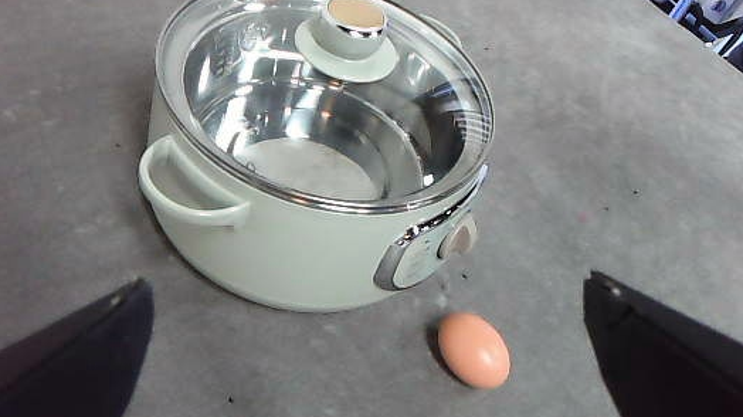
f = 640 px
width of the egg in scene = 59 millimetres
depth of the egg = 453 millimetres
